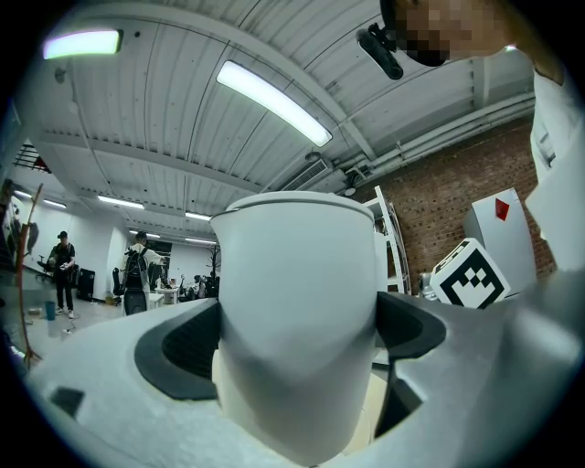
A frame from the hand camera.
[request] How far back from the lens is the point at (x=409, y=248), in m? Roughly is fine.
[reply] The camera is 1.54 meters from the point at (x=409, y=248).
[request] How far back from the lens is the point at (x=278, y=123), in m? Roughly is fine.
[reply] The camera is 1.46 meters from the point at (x=278, y=123).
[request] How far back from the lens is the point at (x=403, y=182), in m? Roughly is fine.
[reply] The camera is 1.67 meters from the point at (x=403, y=182).
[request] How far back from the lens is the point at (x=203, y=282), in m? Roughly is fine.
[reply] The camera is 3.46 meters from the point at (x=203, y=282).
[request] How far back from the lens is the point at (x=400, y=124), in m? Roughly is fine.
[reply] The camera is 1.35 meters from the point at (x=400, y=124).
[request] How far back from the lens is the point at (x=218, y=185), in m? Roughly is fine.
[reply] The camera is 2.50 meters from the point at (x=218, y=185).
